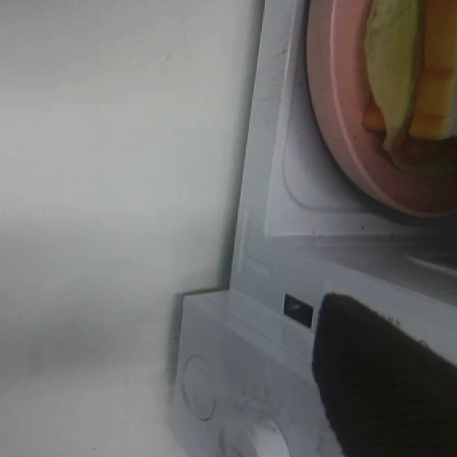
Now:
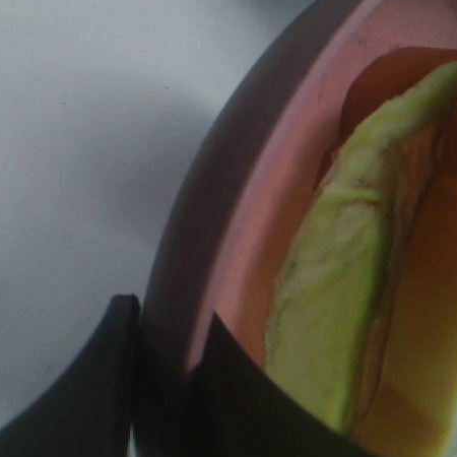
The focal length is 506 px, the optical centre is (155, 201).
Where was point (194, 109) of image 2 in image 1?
out of view
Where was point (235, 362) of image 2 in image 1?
on the gripper
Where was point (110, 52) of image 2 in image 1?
out of view
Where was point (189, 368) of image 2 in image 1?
on the gripper
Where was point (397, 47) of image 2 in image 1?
out of view
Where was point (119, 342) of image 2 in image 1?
on the gripper
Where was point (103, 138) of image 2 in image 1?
out of view
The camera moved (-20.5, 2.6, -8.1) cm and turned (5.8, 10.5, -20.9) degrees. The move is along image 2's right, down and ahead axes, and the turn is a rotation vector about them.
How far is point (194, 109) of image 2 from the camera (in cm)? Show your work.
In image 1: out of view, so can't triangulate
Depth by eye: about 31.3 cm
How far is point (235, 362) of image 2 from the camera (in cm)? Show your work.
In image 1: it moves with the camera, so can't triangulate
Depth by eye: about 8.7 cm
